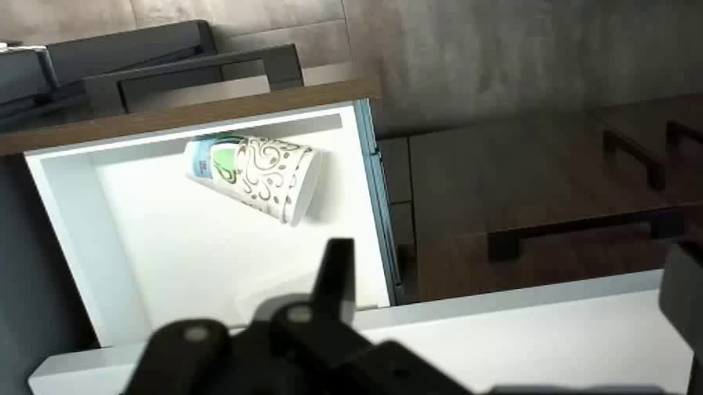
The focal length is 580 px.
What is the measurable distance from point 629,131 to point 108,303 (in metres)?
0.853

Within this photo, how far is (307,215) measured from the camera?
672 mm

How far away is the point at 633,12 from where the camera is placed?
4.045 ft

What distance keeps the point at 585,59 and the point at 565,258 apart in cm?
82.0

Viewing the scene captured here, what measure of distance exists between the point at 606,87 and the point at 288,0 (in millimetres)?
750

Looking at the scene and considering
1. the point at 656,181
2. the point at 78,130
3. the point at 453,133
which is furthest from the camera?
the point at 453,133

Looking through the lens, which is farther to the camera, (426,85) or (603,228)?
(426,85)

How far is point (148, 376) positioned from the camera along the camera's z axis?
9.9 centimetres

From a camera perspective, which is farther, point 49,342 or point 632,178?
point 632,178

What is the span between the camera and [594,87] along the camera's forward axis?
1.296m

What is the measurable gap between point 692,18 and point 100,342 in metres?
1.304

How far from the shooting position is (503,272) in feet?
2.016

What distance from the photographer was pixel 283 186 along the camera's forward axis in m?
0.576

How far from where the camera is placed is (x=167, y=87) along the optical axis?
62.1cm

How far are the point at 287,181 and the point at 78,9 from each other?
3.398 feet

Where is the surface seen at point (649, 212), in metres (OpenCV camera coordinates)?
(0.345, 0.017, 0.643)

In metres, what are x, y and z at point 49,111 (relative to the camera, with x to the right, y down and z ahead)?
(-0.342, -0.098, 0.687)

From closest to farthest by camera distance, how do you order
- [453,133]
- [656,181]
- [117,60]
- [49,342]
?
[49,342]
[656,181]
[117,60]
[453,133]

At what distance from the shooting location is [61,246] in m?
0.621

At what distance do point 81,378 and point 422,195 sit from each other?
0.518 meters

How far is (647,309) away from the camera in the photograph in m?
0.520

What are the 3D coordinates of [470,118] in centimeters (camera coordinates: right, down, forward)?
(28.3, -18.6, 134.7)
